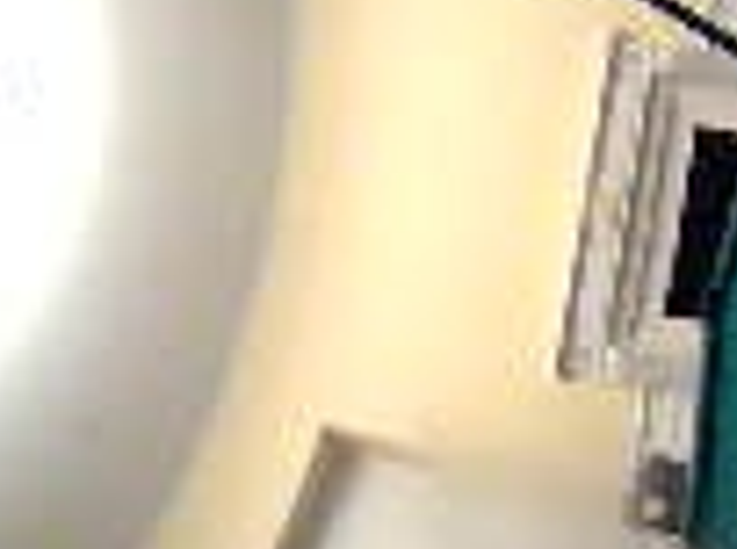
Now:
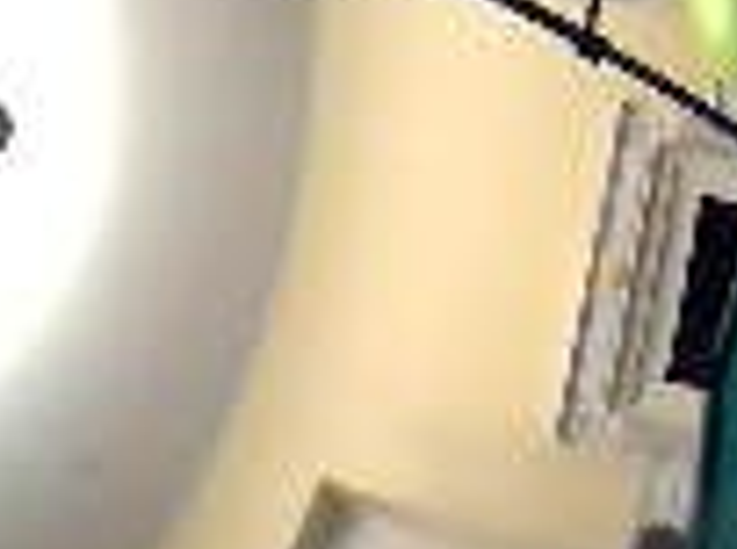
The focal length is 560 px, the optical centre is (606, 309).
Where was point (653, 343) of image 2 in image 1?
[651, 277]
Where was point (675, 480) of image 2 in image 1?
[677, 411]
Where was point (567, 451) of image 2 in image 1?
[567, 387]
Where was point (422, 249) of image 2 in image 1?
[414, 189]
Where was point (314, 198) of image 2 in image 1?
[301, 143]
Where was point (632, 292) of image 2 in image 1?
[627, 228]
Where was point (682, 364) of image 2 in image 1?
[681, 298]
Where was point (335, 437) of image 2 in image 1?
[335, 384]
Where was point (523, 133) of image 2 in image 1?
[512, 67]
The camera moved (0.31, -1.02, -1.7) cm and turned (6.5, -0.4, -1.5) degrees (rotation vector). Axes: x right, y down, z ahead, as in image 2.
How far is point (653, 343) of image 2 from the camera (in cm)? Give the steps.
In image 1: (651, 277)
Lens distortion: small
With the camera's turn undone = (651, 277) rotated by (-6.5, 0.4, 1.5) degrees = (655, 342)
Disparity in x = 655 − 653 = 2 px, too small to triangulate
Estimated depth ≈ 293.2 cm
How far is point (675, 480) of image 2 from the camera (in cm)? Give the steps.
In image 1: (677, 411)
Lens distortion: small
With the camera's turn undone = (677, 411) rotated by (-6.5, 0.4, 1.5) degrees = (679, 480)
Disparity in x = 679 − 675 = 4 px, too small to triangulate
Estimated depth ≈ 288.6 cm
